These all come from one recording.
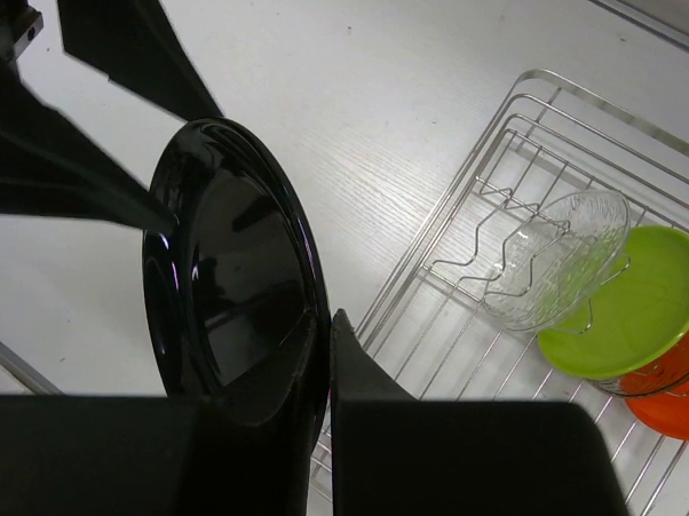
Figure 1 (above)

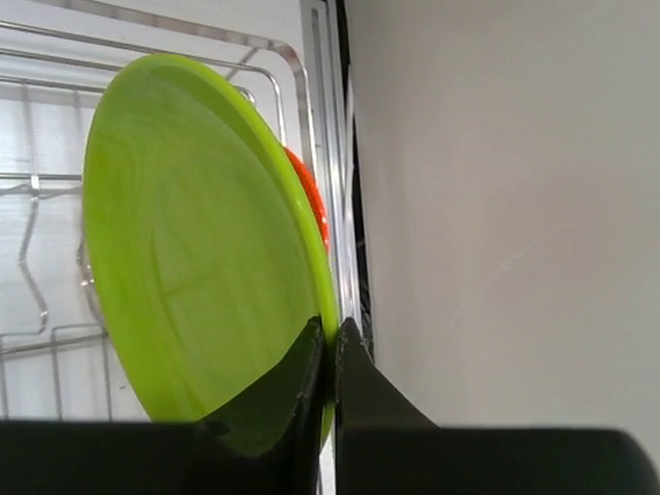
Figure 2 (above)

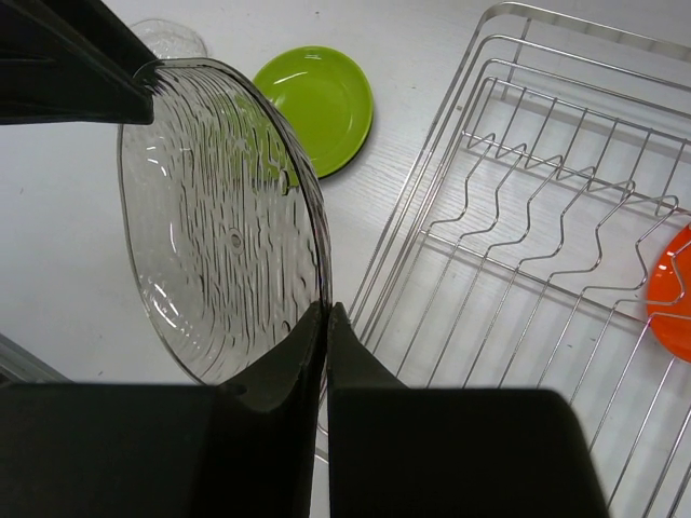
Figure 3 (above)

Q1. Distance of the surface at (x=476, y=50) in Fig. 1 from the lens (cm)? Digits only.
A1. 50.6

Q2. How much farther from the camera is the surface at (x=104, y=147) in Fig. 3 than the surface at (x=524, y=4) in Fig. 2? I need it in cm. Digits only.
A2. 9.5

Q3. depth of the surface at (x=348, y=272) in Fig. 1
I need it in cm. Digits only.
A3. 48.6

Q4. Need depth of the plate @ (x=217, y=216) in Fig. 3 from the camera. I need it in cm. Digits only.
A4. 18.9

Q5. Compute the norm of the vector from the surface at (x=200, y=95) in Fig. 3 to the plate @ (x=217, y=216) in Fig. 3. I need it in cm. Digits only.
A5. 5.1

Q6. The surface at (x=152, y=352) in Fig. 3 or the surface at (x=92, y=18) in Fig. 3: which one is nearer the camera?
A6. surface at (x=92, y=18) in Fig. 3

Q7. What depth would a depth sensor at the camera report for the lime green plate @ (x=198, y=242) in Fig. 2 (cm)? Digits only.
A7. 20.8

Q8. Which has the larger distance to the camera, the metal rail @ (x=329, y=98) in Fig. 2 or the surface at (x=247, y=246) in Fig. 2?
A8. metal rail @ (x=329, y=98) in Fig. 2

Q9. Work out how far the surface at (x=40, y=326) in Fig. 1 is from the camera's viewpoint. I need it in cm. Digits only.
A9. 51.1

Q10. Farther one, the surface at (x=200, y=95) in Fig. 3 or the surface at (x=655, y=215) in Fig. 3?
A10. surface at (x=655, y=215) in Fig. 3

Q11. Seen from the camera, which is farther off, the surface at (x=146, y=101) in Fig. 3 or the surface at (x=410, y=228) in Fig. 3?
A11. surface at (x=410, y=228) in Fig. 3

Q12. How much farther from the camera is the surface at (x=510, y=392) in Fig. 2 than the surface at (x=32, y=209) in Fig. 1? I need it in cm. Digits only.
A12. 28.5

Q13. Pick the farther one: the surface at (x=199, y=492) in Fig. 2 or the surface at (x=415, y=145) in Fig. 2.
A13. surface at (x=415, y=145) in Fig. 2

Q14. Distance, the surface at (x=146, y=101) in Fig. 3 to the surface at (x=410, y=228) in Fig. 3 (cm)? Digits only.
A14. 31.3

